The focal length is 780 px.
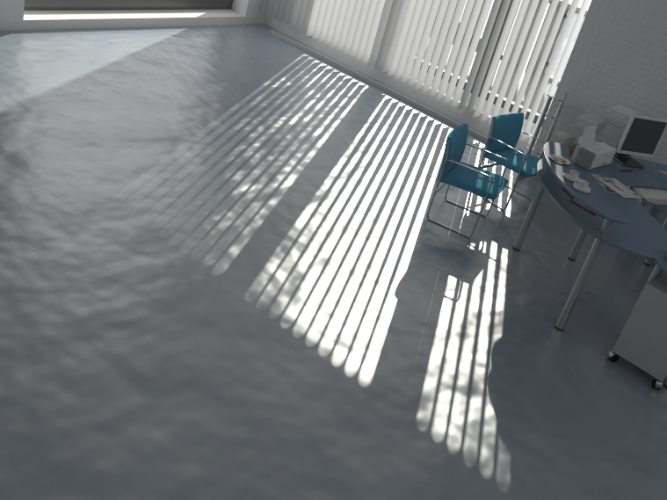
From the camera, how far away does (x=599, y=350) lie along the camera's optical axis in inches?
202

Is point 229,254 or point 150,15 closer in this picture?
point 229,254

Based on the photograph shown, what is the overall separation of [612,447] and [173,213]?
311cm

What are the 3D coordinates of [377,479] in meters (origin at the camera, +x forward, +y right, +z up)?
(3.67, 0.21, -1.06)

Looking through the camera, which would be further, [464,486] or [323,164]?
[323,164]

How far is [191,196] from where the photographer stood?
18.3 feet

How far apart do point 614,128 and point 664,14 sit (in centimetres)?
112

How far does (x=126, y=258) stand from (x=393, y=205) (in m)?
2.37

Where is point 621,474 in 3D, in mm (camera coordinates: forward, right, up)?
(4118, 1523, -1183)

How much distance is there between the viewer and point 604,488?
13.1ft

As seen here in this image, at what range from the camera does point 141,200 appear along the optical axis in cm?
536

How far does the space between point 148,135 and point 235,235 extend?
1.54m

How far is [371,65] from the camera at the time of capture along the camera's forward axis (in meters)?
9.08

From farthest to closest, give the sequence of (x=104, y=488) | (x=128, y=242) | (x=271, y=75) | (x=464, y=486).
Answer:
(x=271, y=75) > (x=128, y=242) > (x=464, y=486) > (x=104, y=488)

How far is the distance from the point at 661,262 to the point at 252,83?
4.68m

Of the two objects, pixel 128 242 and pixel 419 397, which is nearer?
pixel 419 397

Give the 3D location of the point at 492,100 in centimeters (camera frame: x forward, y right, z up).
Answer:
(824, 171, 160)

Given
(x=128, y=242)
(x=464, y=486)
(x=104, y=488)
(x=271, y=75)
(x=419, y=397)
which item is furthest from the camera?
(x=271, y=75)

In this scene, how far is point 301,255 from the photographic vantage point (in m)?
5.26

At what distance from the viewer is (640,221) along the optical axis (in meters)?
5.21

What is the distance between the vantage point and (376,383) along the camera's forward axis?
4272 mm

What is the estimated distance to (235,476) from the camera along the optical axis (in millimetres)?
3482

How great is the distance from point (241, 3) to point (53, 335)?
6807mm
